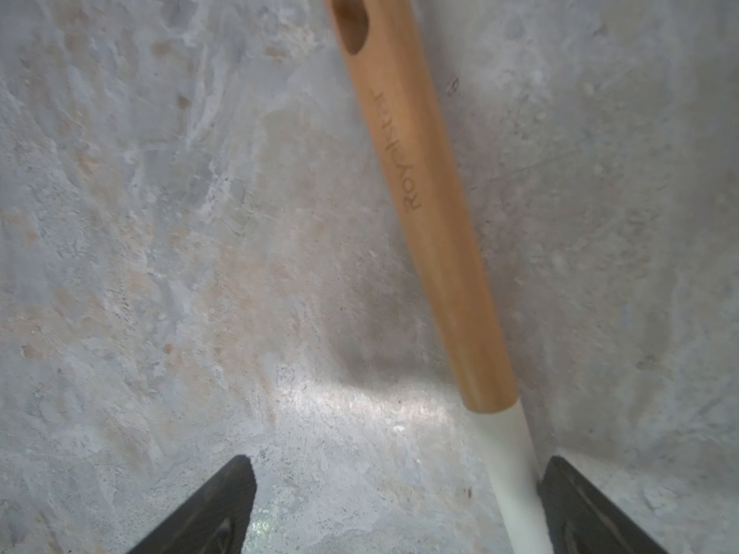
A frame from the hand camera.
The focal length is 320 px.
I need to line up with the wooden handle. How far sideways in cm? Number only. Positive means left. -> 0.6
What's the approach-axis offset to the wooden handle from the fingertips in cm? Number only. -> 3.3
